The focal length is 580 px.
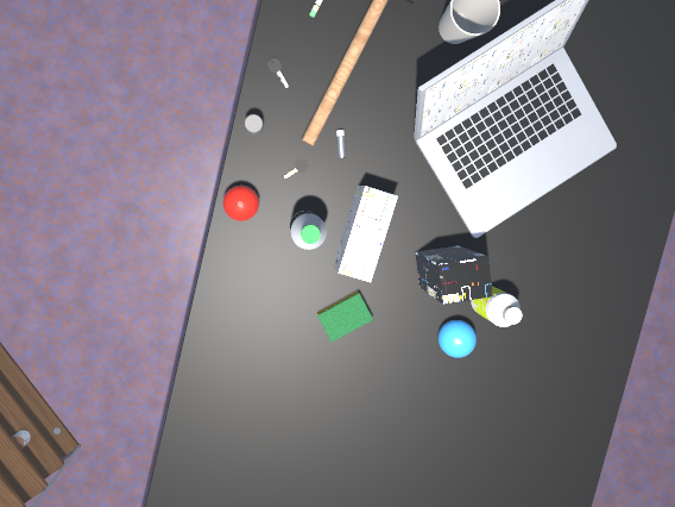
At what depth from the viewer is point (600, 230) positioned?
1.139 meters

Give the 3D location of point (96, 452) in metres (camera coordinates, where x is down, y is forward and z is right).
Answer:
(0.677, 1.987, -0.821)

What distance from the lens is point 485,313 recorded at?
105.5 centimetres

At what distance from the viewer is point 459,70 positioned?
34.86 inches

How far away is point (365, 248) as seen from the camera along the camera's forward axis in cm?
100.1

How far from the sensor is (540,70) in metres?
1.077

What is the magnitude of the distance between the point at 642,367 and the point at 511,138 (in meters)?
1.472

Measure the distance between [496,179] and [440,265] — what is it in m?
0.254

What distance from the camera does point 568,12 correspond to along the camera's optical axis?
3.059 ft

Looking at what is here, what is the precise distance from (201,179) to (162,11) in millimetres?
550

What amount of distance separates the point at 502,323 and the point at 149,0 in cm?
152.0

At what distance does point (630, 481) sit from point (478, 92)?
1.843 metres

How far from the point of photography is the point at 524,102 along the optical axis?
1.080 m

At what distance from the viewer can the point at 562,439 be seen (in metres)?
1.185

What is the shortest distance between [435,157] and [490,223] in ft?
0.538

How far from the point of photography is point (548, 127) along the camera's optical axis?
42.94 inches

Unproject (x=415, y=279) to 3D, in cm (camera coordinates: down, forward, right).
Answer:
(4.8, 111.4, 14.9)

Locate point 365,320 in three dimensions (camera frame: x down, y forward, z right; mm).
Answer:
(125, 1085, 52)
